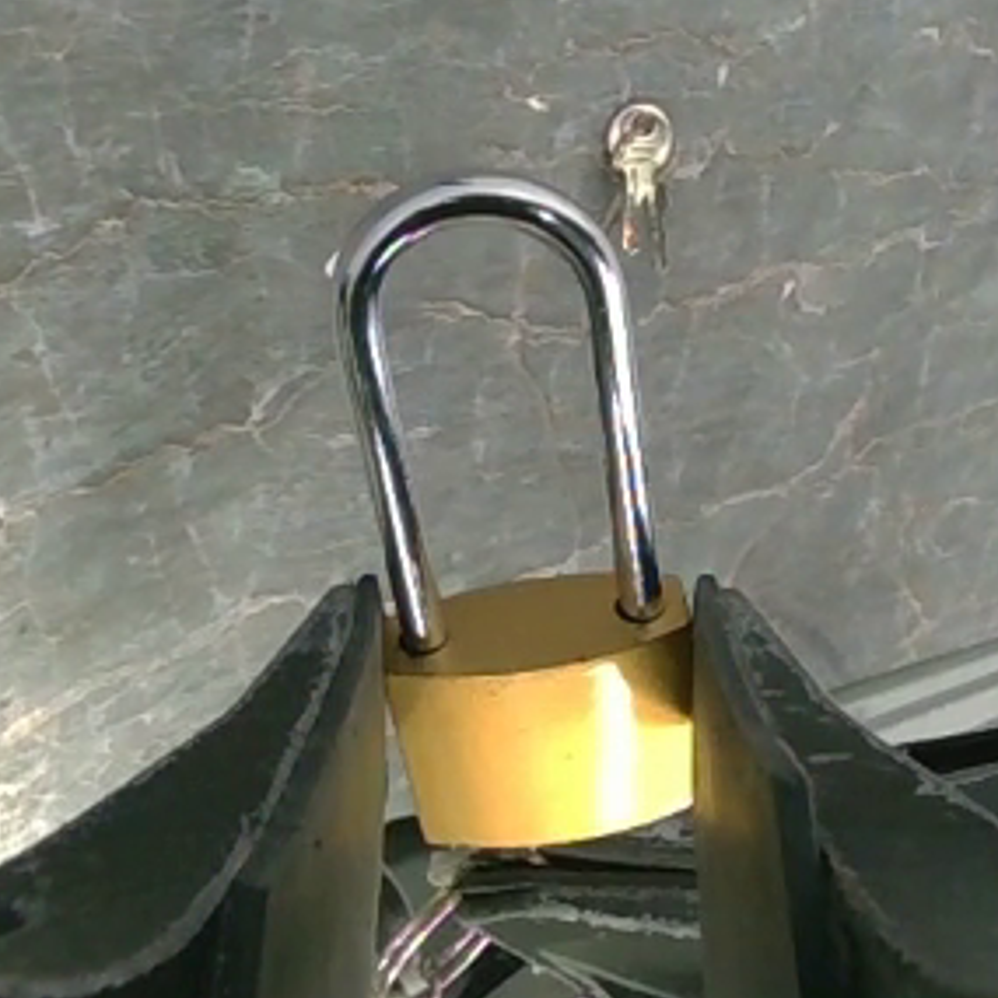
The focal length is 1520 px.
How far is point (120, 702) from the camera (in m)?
0.307
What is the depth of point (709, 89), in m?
0.353
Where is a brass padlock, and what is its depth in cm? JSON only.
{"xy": [544, 663], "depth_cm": 14.8}
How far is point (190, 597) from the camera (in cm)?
30.8
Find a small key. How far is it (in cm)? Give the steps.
Position in the image: (635, 138)
Edge pixels: (639, 103), (639, 250)
Size in pixels = 250 - 103 = 147 px
True size: about 3.5 cm
Depth = focal length * true size / size in pixels = 1520 * 3.5 / 147 = 36.2 cm
